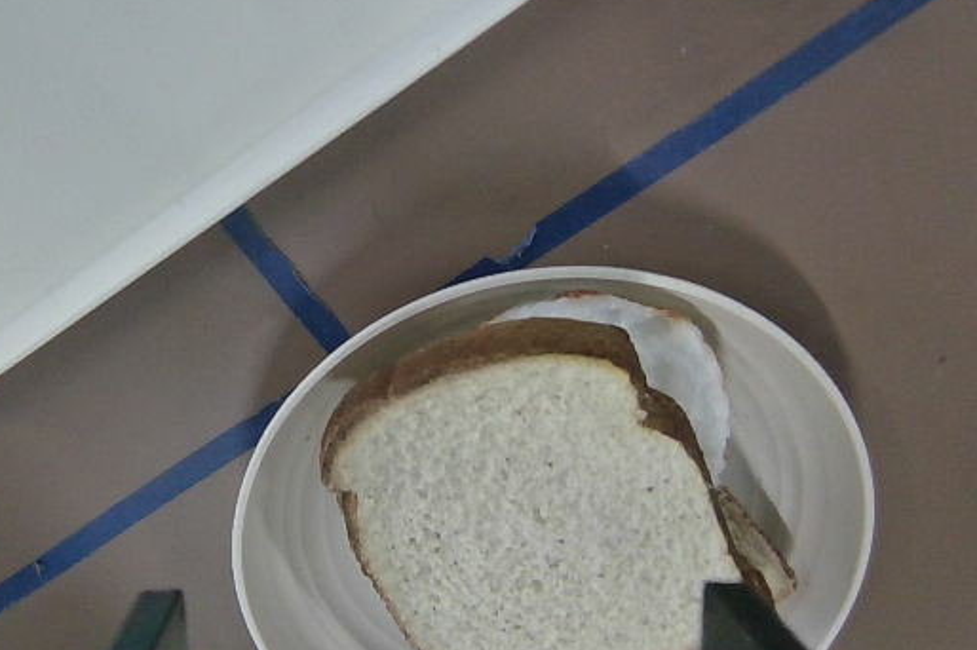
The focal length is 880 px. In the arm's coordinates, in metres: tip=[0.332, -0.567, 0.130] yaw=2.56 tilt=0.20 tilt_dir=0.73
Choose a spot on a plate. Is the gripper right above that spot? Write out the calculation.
Plate: pixel (327, 641)
Going straight down, the gripper lands at: (432, 416)
Gap right in the picture ~ -0.036 m
Gap up in the picture ~ -0.105 m
Picture right, in the arm's axes = (cos(yaw), sin(yaw)) = (cos(2.56), sin(2.56)) = (-0.836, 0.549)
Picture up, in the arm's axes = (-sin(yaw), cos(yaw)) = (-0.549, -0.836)
Move = gap right * picture right + gap up * picture up = -0.036 * (-0.836, 0.549) + (-0.105) * (-0.549, -0.836) = (0.088, 0.068) m
New position = tip + move = (0.332, -0.567) + (0.088, 0.068) = (0.420, -0.499) m
Distance to move = sqrt(0.088**2 + 0.068**2) = 0.111 m
Lined up (within 0.02 m)? 0.111 >= 0.02, so no
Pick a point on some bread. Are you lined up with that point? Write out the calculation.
Bread: pixel (540, 538)
Going straight down, the gripper lands at: (432, 416)
Gap right in the picture ~ 0.030 m
Gap up in the picture ~ -0.040 m
Picture right, in the arm's axes = (cos(yaw), sin(yaw)) = (cos(2.56), sin(2.56)) = (-0.836, 0.549)
Picture up, in the arm's axes = (-sin(yaw), cos(yaw)) = (-0.549, -0.836)
Move = gap right * picture right + gap up * picture up = 0.030 * (-0.836, 0.549) + (-0.040) * (-0.549, -0.836) = (-0.003, 0.050) m
New position = tip + move = (0.332, -0.567) + (-0.003, 0.050) = (0.329, -0.517) m
Distance to move = sqrt((-0.003)**2 + 0.050**2) = 0.050 m
Lined up (within 0.02 m)? 0.050 >= 0.02, so no
